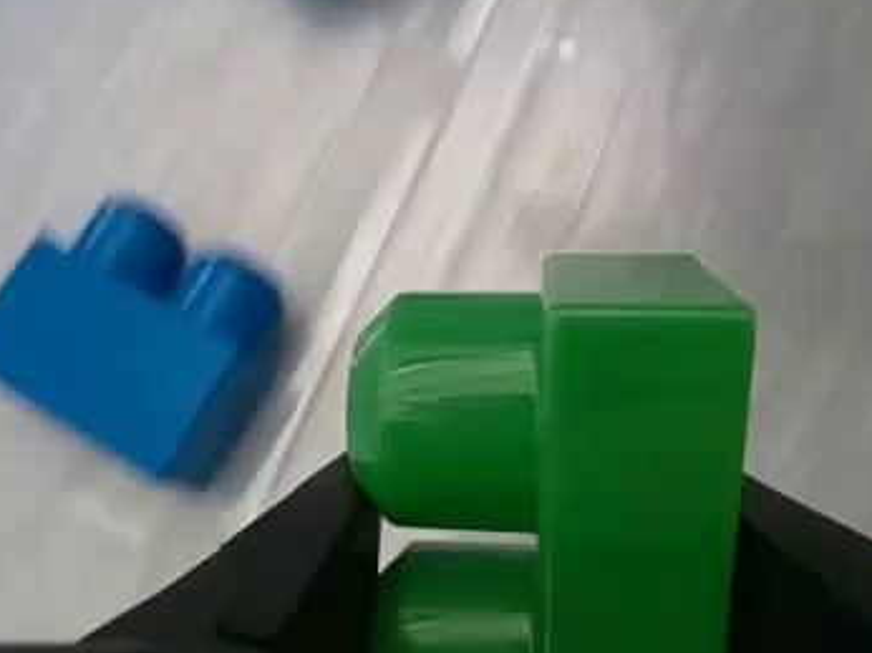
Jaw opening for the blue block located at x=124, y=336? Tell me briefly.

Around 7 centimeters, I'd say.

